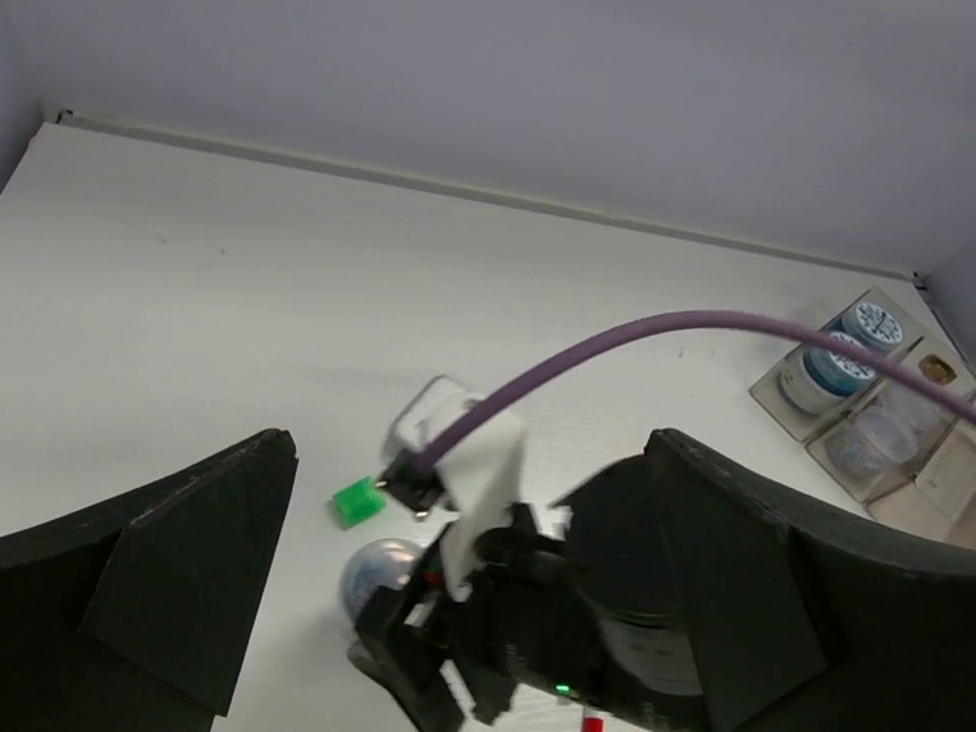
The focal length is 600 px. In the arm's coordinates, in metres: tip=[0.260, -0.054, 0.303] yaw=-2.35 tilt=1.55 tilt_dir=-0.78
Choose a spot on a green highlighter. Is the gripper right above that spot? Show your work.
Green highlighter: pixel (357, 502)
Spot straight below the gripper: (353, 676)
Offset right in the picture ≈ -0.013 m
Offset up in the picture ≈ 0.111 m
Picture right, in the arm's axes = (cos(yaw), sin(yaw)) = (cos(-2.35), sin(-2.35)) = (-0.703, -0.711)
Picture up, in the arm's axes = (-sin(yaw), cos(yaw)) = (0.711, -0.703)
Move = offset right · picture right + offset up · picture up = -0.013 · (-0.703, -0.711) + 0.111 · (0.711, -0.703) = (0.088, -0.069) m
Goal = tip + move = (0.260, -0.054) + (0.088, -0.069) = (0.348, -0.123) m
Distance to move = √(0.088² + (-0.069)²) = 0.112 m
Lined up (within 0.02 m)? 0.112 ≥ 0.02, so no
